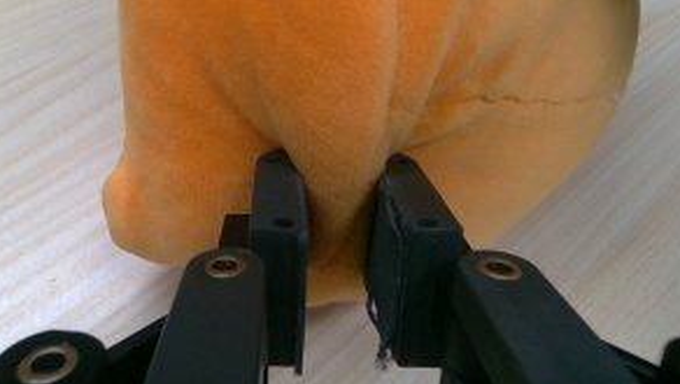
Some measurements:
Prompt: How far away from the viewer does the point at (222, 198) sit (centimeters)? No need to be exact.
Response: The depth is 10 centimeters.

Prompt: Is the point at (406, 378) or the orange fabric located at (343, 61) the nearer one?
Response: The orange fabric located at (343, 61), I think.

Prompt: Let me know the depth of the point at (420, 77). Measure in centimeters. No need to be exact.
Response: Its depth is about 9 centimeters.

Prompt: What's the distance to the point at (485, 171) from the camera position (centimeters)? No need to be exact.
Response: I'd estimate 12 centimeters.

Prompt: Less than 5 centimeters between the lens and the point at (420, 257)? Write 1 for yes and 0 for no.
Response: 0

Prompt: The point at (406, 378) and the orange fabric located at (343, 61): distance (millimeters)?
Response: approx 98 millimeters

